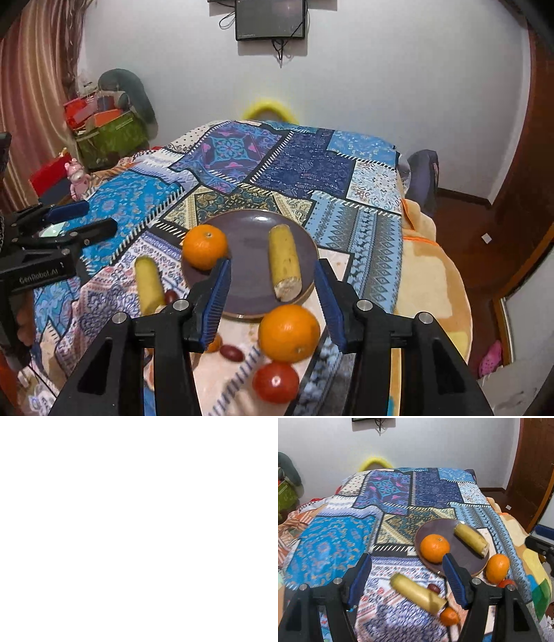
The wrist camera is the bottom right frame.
Operator: What depth would a depth sensor at the camera report for the dark purple plate at (465, 552), in cm? Round it. Leave out the unit.
Robot: 30
Operator: Camera distance of pixel (497, 471), in cm? Round it. Leave out the unit.
Robot: 158
Operator: Is the camera closer to pixel (449, 468) than to pixel (480, 530)?
Robot: No.
Operator: Which one's nearer, pixel (459, 452) or pixel (424, 600)?
Robot: pixel (424, 600)
Operator: So how far away from us is pixel (308, 577) in this picture, in cm? Round it. Leave out the unit.
Robot: 19
Operator: how far is the dark purple plate at (465, 552) from pixel (308, 577) in real life
(in cm) Round it. Leave out the unit.
Robot: 37
Operator: What's the distance to pixel (355, 424) from the camera position, in cm? Round it. Leave out the unit.
Robot: 77
